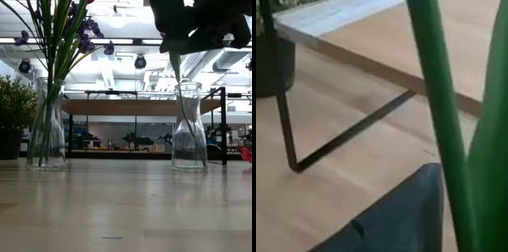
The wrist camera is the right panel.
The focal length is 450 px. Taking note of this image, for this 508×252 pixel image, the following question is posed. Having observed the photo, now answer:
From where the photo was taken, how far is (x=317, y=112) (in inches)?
20.17

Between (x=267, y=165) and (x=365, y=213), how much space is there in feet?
1.225

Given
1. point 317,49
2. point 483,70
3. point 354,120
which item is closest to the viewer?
point 483,70

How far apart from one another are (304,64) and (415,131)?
0.200m

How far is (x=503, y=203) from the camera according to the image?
102 millimetres

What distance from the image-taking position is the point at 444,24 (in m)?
0.344

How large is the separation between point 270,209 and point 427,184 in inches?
12.73

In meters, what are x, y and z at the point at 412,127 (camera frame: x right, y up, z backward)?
(0.034, -0.001, -0.486)

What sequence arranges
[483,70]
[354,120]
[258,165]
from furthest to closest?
1. [354,120]
2. [258,165]
3. [483,70]

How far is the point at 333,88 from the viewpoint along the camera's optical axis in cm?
55.4

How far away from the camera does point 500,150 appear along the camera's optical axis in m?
0.103

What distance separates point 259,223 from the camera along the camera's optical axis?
384 mm

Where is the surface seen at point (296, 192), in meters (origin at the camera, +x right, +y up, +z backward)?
(-0.069, -0.056, -0.411)

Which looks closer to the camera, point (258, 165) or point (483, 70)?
point (483, 70)

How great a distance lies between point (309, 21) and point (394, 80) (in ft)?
0.305

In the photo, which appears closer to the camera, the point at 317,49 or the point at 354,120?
the point at 317,49

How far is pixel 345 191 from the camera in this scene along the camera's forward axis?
1.346ft

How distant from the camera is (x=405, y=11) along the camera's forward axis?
0.364m

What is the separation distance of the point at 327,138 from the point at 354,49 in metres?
0.179

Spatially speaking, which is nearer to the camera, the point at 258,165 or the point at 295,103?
the point at 258,165

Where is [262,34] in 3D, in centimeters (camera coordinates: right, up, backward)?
(-11.3, 9.1, -47.3)

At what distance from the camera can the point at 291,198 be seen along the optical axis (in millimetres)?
405

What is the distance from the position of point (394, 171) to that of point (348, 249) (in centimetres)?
36.1
